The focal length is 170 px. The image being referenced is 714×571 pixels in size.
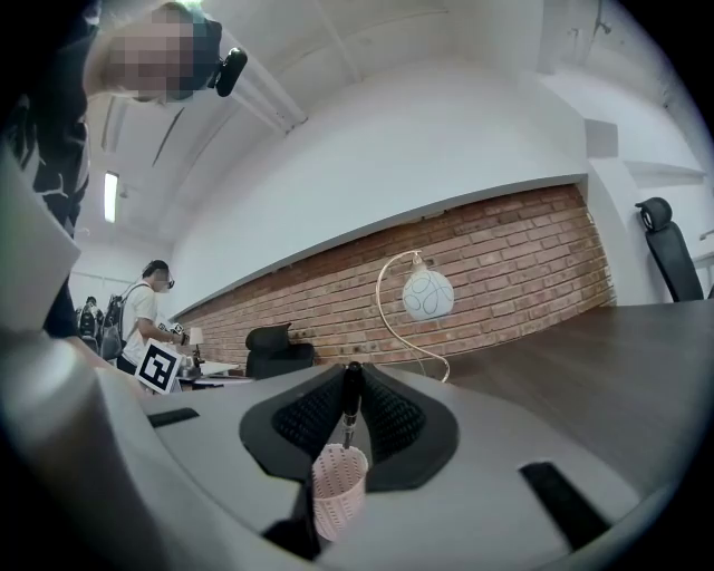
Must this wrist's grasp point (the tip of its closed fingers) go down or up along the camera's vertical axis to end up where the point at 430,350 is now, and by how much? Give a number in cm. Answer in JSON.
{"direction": "down", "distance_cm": 27.4}

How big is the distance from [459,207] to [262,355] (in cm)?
144.2

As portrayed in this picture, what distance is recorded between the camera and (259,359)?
94.9 cm

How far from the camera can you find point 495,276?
0.65 meters

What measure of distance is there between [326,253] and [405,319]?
0.61m

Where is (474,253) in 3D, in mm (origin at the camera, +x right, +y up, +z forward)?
(559, 131, 707)

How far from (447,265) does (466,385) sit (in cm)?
53.4

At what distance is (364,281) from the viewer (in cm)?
90.6

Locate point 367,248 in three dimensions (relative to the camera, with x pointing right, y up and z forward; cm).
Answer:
(5.6, 18.4, 92.7)

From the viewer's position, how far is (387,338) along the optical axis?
80.9 cm

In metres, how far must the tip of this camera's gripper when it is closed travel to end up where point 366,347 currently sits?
0.80

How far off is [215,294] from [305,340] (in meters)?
1.18

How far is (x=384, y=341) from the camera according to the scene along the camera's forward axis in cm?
81.3

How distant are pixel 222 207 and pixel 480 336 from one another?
2.59 m

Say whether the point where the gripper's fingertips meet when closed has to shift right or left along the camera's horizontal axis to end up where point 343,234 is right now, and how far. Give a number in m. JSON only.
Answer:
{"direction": "left", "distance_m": 0.068}

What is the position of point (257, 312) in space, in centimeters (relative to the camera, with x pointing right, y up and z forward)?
(-80.6, -25.5, 122.6)

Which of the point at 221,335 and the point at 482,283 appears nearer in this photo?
the point at 482,283

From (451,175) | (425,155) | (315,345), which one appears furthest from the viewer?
(315,345)

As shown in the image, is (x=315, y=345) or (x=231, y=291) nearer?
(x=315, y=345)

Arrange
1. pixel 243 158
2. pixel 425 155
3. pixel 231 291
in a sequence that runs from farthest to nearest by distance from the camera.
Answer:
pixel 243 158
pixel 231 291
pixel 425 155

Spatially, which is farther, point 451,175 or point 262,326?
point 262,326

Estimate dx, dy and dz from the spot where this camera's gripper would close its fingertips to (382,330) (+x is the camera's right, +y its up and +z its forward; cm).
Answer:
(13.0, -19.8, 72.0)

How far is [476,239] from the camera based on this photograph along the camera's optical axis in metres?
0.71

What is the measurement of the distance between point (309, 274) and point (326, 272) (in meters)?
0.13

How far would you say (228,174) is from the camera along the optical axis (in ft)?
5.75

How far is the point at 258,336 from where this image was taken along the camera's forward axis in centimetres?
91.9

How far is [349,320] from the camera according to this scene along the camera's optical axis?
905mm
